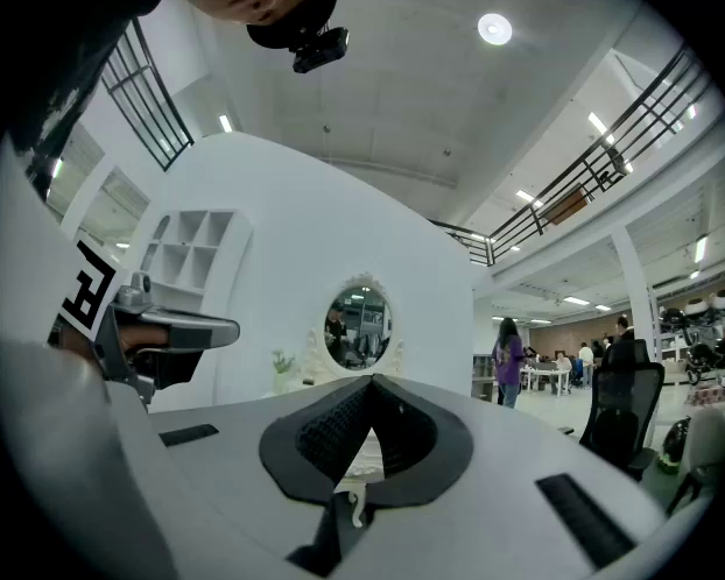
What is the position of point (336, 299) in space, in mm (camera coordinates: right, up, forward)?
(-175, -66, 1167)

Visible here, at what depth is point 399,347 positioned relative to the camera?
108.4cm

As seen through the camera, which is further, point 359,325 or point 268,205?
point 268,205

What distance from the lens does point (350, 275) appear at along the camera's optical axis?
1.22m

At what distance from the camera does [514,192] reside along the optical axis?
3.40 m

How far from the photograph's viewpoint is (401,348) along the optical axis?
108.5cm

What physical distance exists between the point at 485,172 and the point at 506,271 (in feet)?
8.73

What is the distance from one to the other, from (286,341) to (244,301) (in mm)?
432

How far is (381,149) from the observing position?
3936 mm

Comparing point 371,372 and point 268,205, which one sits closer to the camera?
point 371,372

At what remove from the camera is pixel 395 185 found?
4828 mm

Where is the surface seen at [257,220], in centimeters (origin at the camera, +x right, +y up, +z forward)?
(-87.5, 57.3, 128.9)

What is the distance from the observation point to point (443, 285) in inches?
49.87

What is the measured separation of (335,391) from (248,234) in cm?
155.9

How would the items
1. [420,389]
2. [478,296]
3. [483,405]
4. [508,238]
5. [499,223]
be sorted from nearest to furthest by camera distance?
[483,405] → [420,389] → [508,238] → [478,296] → [499,223]

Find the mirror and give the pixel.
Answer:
(358, 326)

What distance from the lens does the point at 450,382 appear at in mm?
1067

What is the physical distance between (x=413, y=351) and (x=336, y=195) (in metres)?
1.40
